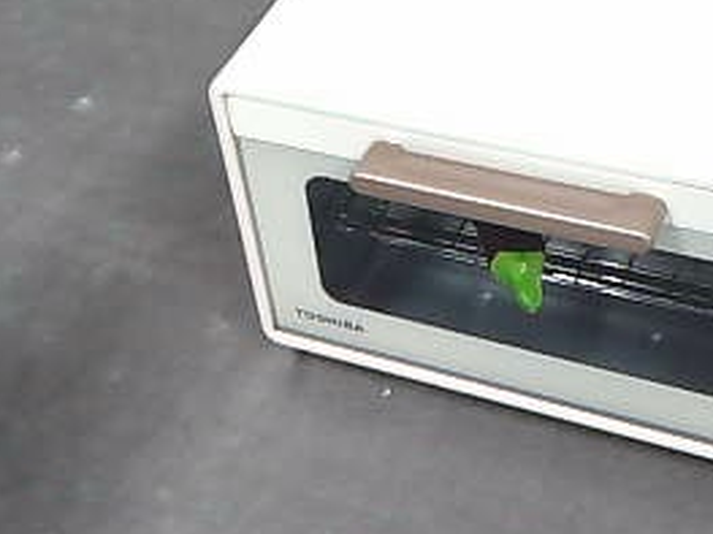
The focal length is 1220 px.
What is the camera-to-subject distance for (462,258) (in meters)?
0.643

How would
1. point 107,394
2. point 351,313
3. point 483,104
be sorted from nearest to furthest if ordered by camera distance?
point 483,104 → point 351,313 → point 107,394

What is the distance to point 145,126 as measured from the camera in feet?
2.869

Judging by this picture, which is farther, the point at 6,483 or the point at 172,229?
the point at 172,229

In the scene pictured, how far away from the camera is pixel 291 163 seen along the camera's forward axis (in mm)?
586

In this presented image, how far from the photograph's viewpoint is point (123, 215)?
0.810 m

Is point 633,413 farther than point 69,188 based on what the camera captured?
No

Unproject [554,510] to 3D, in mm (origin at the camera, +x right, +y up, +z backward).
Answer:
(102, -126, -618)

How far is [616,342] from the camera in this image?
0.605 m

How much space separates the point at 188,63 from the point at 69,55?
0.306ft

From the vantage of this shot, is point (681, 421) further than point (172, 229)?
No

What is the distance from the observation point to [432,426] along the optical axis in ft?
2.179

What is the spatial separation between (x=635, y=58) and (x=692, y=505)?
0.228 metres

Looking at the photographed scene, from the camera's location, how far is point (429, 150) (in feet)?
1.767

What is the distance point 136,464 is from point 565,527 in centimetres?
23.3

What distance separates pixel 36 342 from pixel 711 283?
1.311 feet

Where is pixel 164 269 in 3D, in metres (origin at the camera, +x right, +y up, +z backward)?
(-0.120, -0.002, -0.771)

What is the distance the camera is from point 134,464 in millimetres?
663

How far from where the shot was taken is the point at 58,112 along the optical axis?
89.3cm

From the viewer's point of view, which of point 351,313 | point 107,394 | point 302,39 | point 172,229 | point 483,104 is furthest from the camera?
point 172,229

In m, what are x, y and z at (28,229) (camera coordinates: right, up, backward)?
(-0.213, 0.024, -0.806)

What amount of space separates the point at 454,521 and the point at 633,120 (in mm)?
226

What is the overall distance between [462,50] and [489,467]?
219 millimetres
